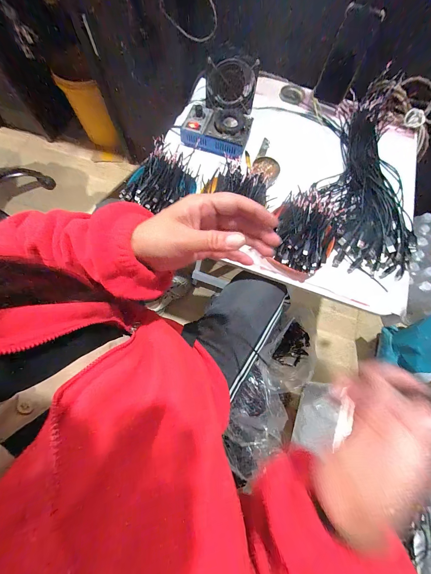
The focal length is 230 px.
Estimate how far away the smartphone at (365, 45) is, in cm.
56.4
